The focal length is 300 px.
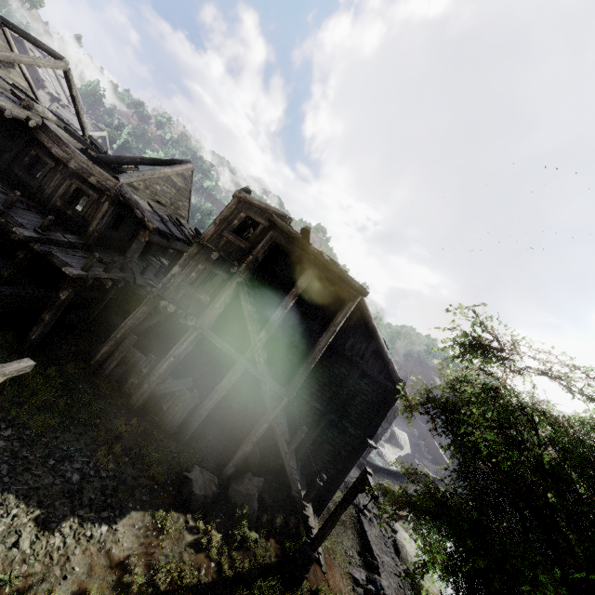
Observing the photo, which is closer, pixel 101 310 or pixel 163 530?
pixel 163 530

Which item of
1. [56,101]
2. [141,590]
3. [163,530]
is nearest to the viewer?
[141,590]

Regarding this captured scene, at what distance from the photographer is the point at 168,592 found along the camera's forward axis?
318 inches

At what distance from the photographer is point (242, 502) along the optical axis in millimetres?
11664

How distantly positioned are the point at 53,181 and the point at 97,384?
9219mm

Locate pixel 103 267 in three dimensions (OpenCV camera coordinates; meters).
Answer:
(-8.37, -1.30, 12.84)

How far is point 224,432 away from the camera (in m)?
14.4

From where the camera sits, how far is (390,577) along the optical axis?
15.1 meters

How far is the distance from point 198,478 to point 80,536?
12.6 ft

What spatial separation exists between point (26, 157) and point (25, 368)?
1266 centimetres

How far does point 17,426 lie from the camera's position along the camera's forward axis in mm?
8852

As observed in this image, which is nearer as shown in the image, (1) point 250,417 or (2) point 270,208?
(2) point 270,208

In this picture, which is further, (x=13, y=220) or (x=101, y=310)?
(x=101, y=310)

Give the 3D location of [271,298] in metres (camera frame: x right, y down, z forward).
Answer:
(-1.32, 0.07, 14.80)

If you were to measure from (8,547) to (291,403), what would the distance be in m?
10.2

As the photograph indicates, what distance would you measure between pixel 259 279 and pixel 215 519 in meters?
9.78

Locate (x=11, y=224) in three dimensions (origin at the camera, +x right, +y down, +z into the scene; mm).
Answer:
(-10488, -2677, 10914)

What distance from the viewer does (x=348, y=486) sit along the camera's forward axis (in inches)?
816

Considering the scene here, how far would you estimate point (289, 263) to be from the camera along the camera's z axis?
14.8 m

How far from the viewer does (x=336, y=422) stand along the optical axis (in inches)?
586

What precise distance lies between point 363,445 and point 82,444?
466 inches

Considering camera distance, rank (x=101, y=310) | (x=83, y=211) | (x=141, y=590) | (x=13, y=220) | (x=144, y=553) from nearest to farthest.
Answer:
(x=141, y=590)
(x=144, y=553)
(x=13, y=220)
(x=83, y=211)
(x=101, y=310)

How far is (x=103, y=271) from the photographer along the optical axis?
12.1 m
